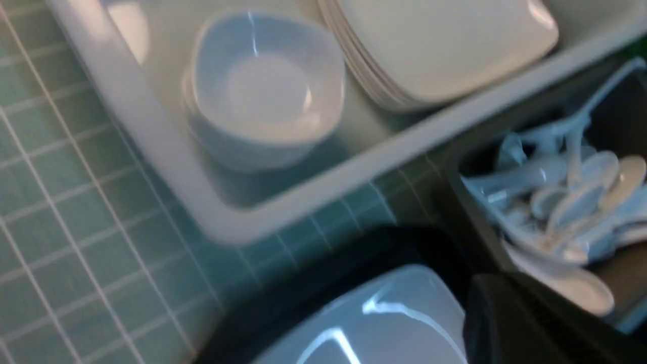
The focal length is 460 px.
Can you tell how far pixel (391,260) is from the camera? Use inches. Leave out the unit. 18.2
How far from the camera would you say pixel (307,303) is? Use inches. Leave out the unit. 16.2
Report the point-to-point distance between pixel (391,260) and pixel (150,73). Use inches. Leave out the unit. 11.6
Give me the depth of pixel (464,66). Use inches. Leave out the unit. 18.8
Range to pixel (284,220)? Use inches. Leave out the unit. 12.0
